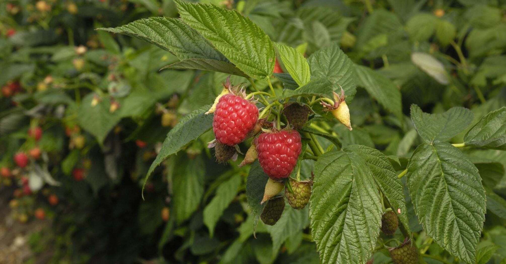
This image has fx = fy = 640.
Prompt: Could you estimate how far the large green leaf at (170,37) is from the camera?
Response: 30.5 centimeters

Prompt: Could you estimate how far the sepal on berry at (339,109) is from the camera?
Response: 29.2 centimeters

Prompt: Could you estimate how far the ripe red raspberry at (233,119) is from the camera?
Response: 28.1 centimeters

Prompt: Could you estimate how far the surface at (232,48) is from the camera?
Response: 29.7 centimeters

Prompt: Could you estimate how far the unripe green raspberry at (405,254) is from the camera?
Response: 31.9 centimeters

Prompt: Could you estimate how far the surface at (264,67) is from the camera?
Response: 30.4 centimeters

